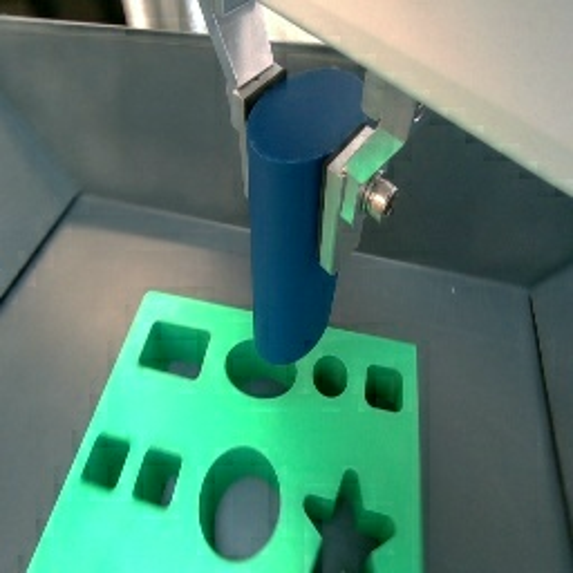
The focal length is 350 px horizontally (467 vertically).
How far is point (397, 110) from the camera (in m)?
0.097
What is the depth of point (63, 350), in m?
0.341
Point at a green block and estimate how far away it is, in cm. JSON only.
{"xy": [177, 421], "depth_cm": 25.0}
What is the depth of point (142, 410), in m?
0.256
